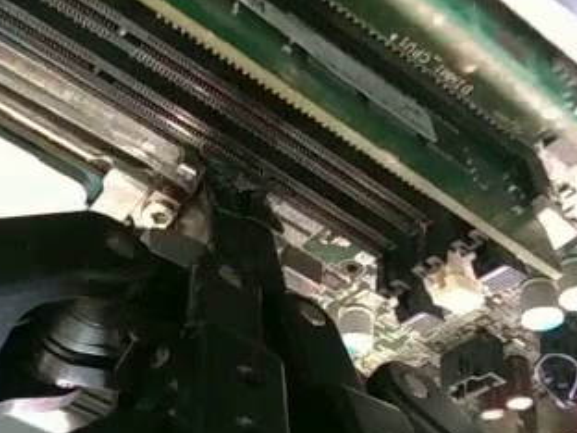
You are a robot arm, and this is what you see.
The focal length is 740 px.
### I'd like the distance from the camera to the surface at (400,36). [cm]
12.8

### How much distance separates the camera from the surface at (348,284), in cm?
17.5

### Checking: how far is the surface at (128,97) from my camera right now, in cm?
13.8

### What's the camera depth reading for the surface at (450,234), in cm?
14.6

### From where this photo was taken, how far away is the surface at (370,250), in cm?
16.0

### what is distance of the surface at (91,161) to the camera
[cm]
14.8

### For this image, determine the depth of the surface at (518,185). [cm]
13.4

